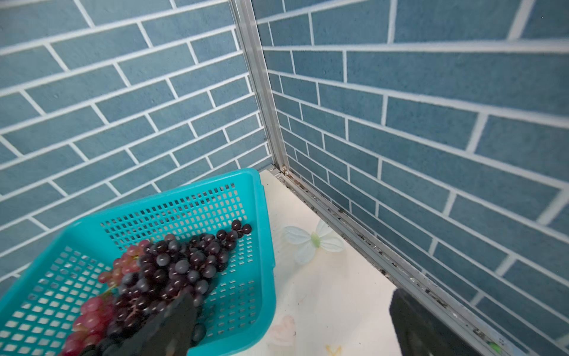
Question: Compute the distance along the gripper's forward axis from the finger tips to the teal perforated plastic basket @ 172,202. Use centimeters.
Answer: About 24.1cm.

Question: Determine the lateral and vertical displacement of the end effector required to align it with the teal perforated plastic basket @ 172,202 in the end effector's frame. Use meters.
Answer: 0.206m left; 0.100m down.

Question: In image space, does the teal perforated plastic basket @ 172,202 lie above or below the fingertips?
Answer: Above.

